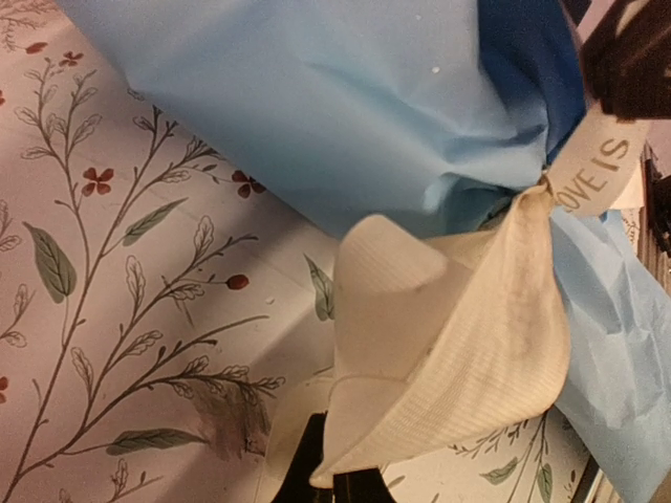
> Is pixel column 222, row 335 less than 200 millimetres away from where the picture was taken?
yep
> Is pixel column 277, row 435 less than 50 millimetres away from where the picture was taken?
nope
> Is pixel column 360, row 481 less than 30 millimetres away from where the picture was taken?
nope
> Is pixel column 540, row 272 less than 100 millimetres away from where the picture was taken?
yep
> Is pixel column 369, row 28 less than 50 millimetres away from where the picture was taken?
nope
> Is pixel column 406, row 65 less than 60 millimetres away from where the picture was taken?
nope
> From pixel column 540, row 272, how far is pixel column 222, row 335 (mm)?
101 millimetres
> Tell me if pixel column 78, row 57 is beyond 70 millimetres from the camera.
yep
